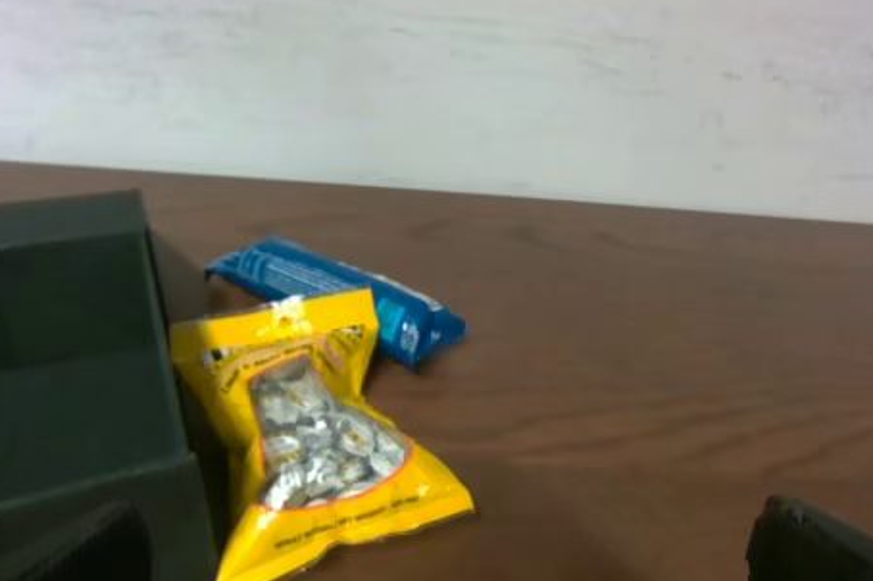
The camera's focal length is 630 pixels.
Would moving the gripper 0.19 m in its pointing direction leave it still before the dark blue snack packet? (yes/no)
Yes
What side-to-side motion aligns the claw with the dark blue snack packet, in m? A rough figure will do.
Left 0.11 m
The yellow bag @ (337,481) sits on which side of the fingers, left or right?
Left
